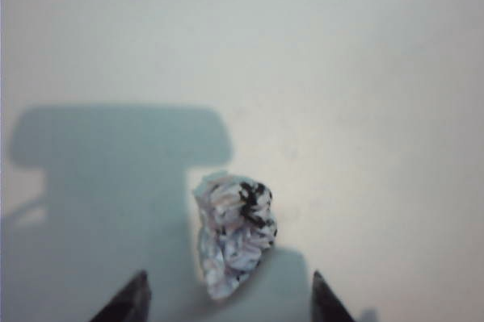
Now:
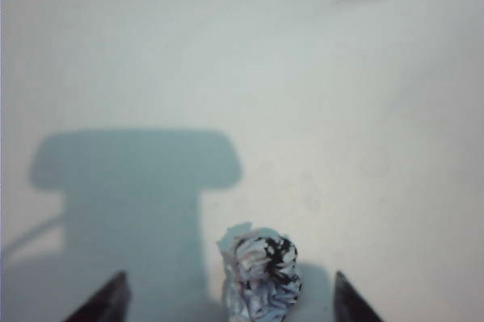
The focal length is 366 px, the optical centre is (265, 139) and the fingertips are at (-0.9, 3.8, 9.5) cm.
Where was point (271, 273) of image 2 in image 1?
[245, 216]
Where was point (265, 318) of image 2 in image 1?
[239, 261]
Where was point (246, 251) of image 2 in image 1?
[220, 195]
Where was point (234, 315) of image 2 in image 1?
[208, 259]
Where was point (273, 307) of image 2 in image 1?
[248, 251]
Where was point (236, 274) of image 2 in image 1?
[210, 220]
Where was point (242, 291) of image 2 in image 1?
[217, 238]
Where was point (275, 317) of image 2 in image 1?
[250, 261]
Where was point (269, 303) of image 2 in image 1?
[244, 246]
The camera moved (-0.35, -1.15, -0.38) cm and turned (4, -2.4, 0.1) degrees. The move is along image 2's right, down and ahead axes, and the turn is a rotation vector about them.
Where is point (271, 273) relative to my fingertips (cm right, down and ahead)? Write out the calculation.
Match in image 1: (245, 216)
Lens distortion: small
Corrected for the turn = (245, 216) rotated by (-4, 2.4, -0.1) degrees = (260, 243)
Parallax in y = 243 - 273 = -30 px
Pixels from centre = 243 - 139 = 104 px
Depth = (focal length * move down - pixels from centre * move ahead) / parallax = (366 * (-1.15) - 104 * (-0.38)) / (-30) = (-420.9 - (-39.52)) / (-30) = -381.38 / (-30) = 12.7 cm
Right of the camera = (x - centre x) * depth / focal length = (271 - 265) * 12.7 / 366 = 0.2 cm
Down from the camera = (y - centre y) * depth / focal length = (273 - 139) * 12.7 / 366 = 4.6 cm
From the fingertips = (right, down, depth) - fingertips = (0.2, 4.6, 12.7) - (-0.9, 3.8, 9.5) = (1.1, 0.8, 3.2) cm
Would the fingertips close on that exact spot? no
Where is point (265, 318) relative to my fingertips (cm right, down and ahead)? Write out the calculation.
Match in image 1: (239, 261)
Lens distortion: small
Corrected for the turn = (239, 261) rotated by (-4, 2.4, -0.1) degrees = (254, 290)
Parallax in y = 290 - 318 = -28 px
Pixels from centre = 290 - 139 = 151 px
Depth = (focal length * move down - pixels from centre * move ahead) / parallax = (366 * (-1.15) - 151 * (-0.38)) / (-28) = (-420.9 - (-57.38)) / (-28) = -363.52 / (-28) = 13.0 cm
Right of the camera = (x - centre x) * depth / focal length = (265 - 265) * 13.0 / 366 = 0.0 cm
Down from the camera = (y - centre y) * depth / focal length = (318 - 139) * 13.0 / 366 = 6.4 cm
From the fingertips = (right, down, depth) - fingertips = (0.0, 6.4, 13.0) - (-0.9, 3.8, 9.5) = (0.9, 2.6, 3.5) cm
Would the fingertips close on that exact spot? no
